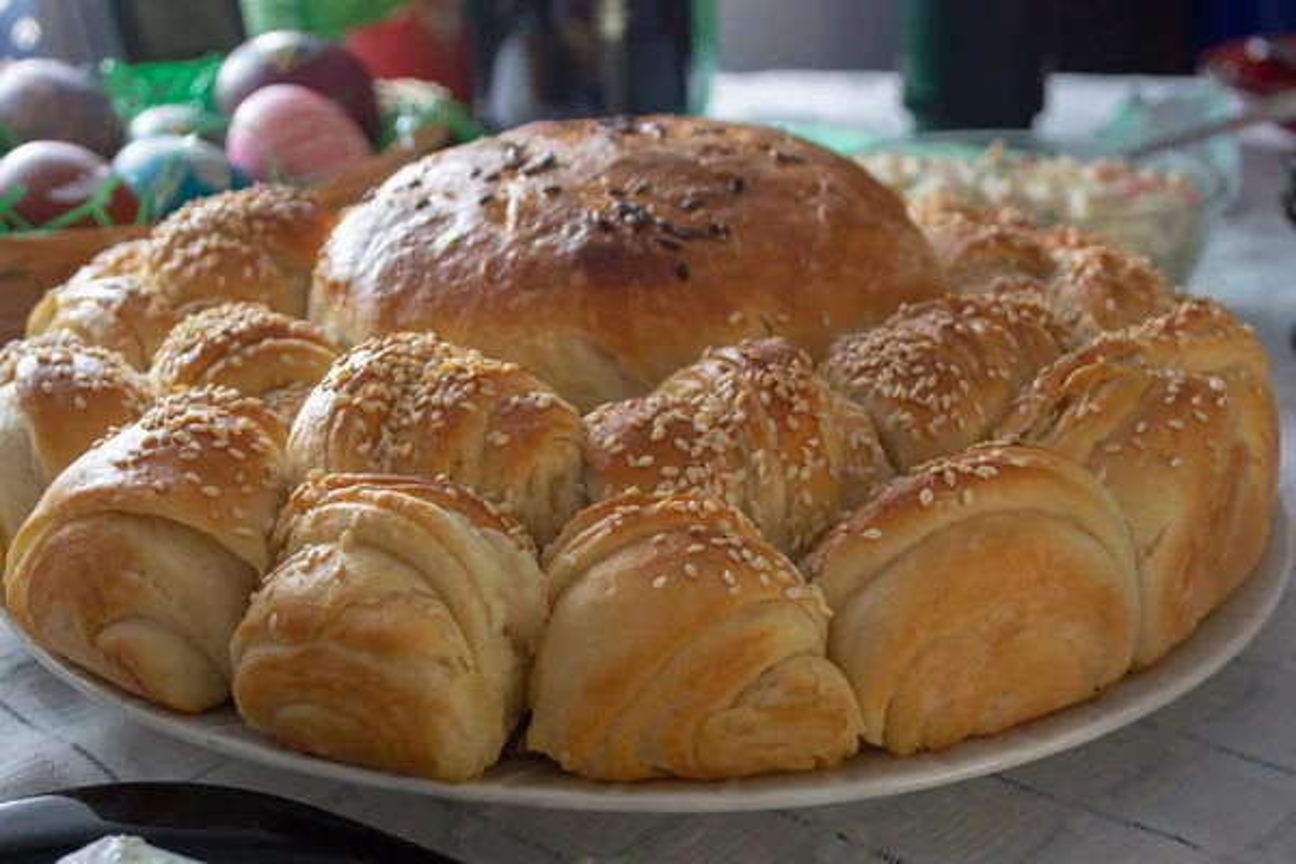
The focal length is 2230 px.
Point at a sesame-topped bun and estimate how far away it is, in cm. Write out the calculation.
Location: (623, 251)
Edges: (320, 260), (921, 238)
Apparent span = sqrt((921 - 320)^2 + (260 - 238)^2) = 601 px
True span ≈ 16.7 cm
Distance from the camera = focal length * true span / apparent span = 2230 * 16.7 / 601 = 62.0 cm
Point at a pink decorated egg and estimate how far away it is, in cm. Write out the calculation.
Location: (292, 137)
Edges: (230, 130), (368, 143)
Apparent span = sqrt((368 - 230)^2 + (143 - 130)^2) = 139 px
True span ≈ 5.1 cm
Distance from the camera = focal length * true span / apparent span = 2230 * 5.1 / 139 = 81.8 cm
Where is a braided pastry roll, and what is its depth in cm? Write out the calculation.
Location: (1169, 454)
Edges: (1143, 325), (1204, 614)
Apparent span = sqrt((1204 - 1143)^2 + (614 - 325)^2) = 295 px
True span ≈ 7.6 cm
Distance from the camera = focal length * true span / apparent span = 2230 * 7.6 / 295 = 57.5 cm
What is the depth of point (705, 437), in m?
0.556
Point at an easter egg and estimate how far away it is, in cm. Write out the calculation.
Location: (301, 72)
Edges: (225, 61), (372, 87)
Apparent span = sqrt((372 - 225)^2 + (87 - 61)^2) = 149 px
True span ≈ 5.8 cm
Distance from the camera = focal length * true span / apparent span = 2230 * 5.8 / 149 = 86.8 cm
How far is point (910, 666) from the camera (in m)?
0.533
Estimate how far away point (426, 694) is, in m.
0.518
